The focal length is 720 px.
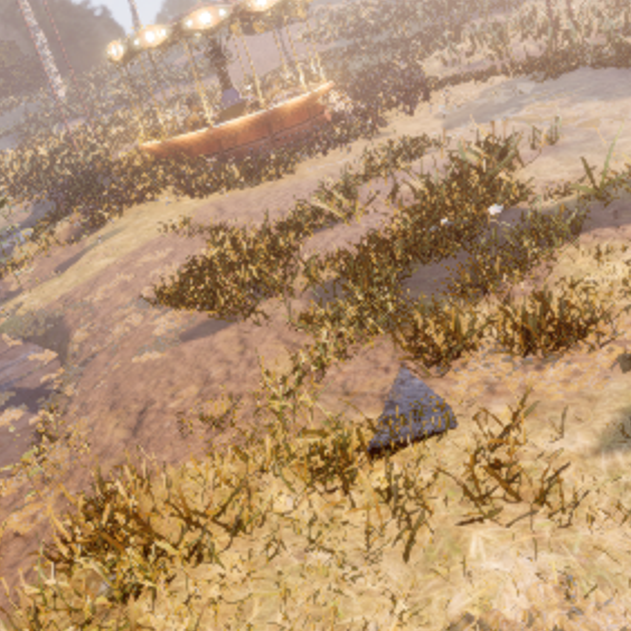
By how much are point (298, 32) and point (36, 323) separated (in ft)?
127

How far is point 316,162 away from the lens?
777 inches

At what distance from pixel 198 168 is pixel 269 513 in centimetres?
1857

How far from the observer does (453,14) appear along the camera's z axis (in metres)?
36.7

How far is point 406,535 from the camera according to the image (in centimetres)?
532

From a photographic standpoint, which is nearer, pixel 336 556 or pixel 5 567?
pixel 336 556

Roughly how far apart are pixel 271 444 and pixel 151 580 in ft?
6.99

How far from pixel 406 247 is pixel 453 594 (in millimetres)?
5969

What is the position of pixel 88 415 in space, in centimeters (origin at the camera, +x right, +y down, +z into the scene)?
(-294, 123, 919)

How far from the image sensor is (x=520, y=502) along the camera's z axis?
17.6ft

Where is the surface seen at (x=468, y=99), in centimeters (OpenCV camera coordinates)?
(475, -686, 2221)

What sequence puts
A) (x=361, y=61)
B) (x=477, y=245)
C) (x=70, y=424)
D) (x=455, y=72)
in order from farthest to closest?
(x=361, y=61) > (x=455, y=72) > (x=477, y=245) > (x=70, y=424)

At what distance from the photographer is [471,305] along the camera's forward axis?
8.24m

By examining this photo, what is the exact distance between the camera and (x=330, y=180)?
1583 cm

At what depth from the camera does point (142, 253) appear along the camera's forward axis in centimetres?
1580

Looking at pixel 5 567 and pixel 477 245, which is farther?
pixel 477 245

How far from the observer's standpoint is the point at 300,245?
11756mm

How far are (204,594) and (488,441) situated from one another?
7.65ft

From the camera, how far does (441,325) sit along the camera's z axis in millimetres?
7390

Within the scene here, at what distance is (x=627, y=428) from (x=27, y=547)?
5612mm

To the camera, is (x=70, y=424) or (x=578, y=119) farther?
(x=578, y=119)

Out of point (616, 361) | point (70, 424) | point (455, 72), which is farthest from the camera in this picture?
point (455, 72)

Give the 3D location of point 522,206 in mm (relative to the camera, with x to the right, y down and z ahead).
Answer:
(3177, -1741, 11209)
